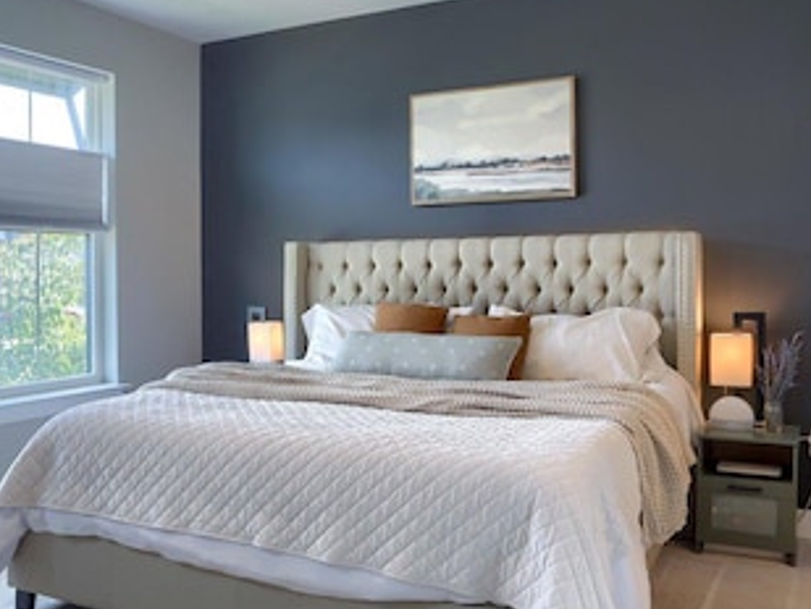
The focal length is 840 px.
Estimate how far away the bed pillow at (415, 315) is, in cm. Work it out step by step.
Endpoints: (374, 316), (447, 319)
Physical span ≈ 36.4 cm
Apparent span = √((447 - 374)² + (319 - 316)²) = 73 px
Depth = focal length · physical span / apparent span = 840 · 36.4 / 73 = 418.8 cm
